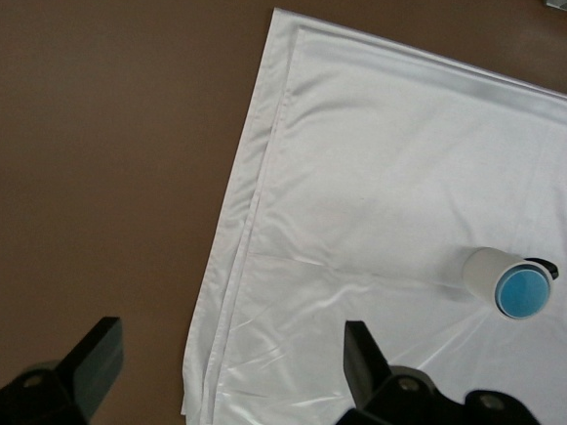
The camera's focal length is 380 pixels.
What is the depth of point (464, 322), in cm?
64.9
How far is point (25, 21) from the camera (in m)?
0.541
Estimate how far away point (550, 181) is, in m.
0.622
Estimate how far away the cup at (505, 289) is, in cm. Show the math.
Actual size ≈ 8.8 cm
Edges: (500, 312), (513, 255)
Size in the image = √((513 - 500)² + (312 - 255)²) = 58 px
Distance = focal length · actual size / size in the image = 380 · 8.8 / 58 = 57.7 cm
